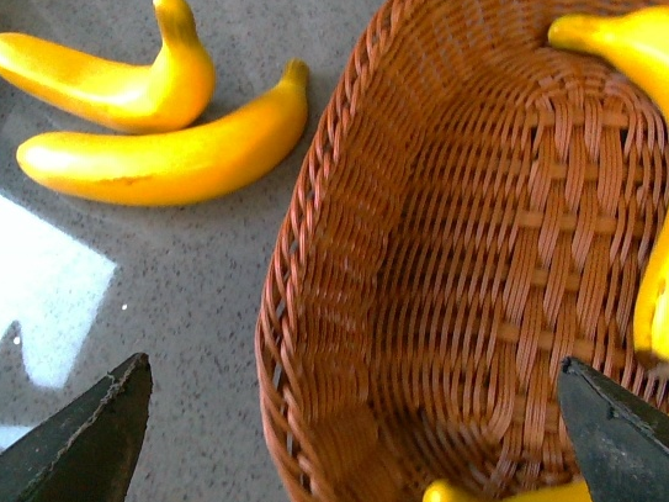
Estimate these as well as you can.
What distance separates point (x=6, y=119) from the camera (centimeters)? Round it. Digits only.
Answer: 34
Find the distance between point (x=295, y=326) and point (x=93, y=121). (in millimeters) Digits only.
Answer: 231
